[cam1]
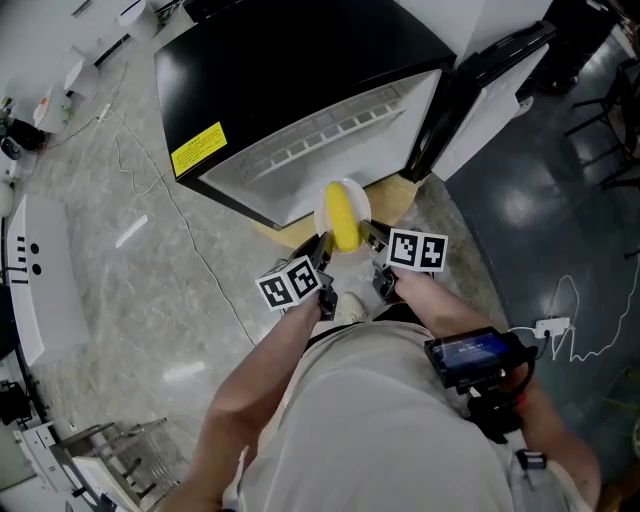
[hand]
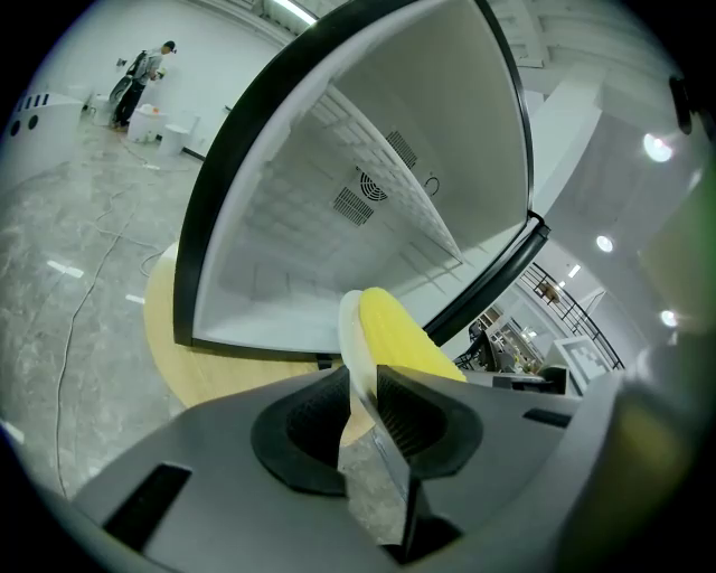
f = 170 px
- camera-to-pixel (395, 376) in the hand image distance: 3.3 inches
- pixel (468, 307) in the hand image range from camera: 12.5 inches
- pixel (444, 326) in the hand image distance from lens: 13.4 inches
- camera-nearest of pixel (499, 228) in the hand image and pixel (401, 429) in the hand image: pixel (401, 429) in the hand image
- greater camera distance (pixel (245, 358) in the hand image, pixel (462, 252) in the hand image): pixel (462, 252) in the hand image
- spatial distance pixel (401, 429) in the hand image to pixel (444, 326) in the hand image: 12.3 inches
